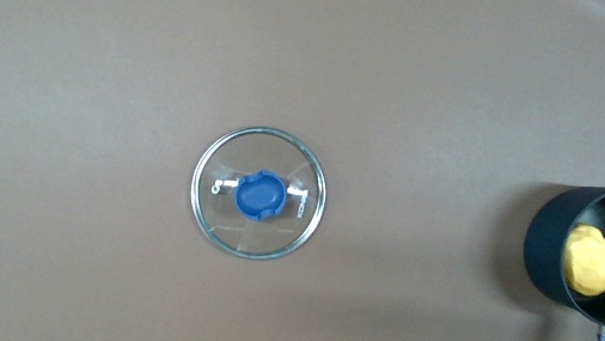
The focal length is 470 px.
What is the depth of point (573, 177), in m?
0.606
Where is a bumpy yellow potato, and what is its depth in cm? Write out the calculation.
Position in the image: (588, 255)
Edges: (590, 226), (590, 296)
Size in pixels = 296 - 226 = 70 px
Physical size ≈ 8.6 cm
Distance from the camera = focal length × physical size / size in pixels = 470 × 8.6 / 70 = 57.7 cm
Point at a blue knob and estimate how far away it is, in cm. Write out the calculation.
Position in the image: (262, 192)
Edges: (235, 204), (285, 187)
Size in pixels = √((285 - 235)² + (204 - 187)²) = 53 px
Physical size ≈ 6.3 cm
Distance from the camera = focal length × physical size / size in pixels = 470 × 6.3 / 53 = 55.9 cm
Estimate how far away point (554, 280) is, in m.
0.562
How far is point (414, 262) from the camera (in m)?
0.616
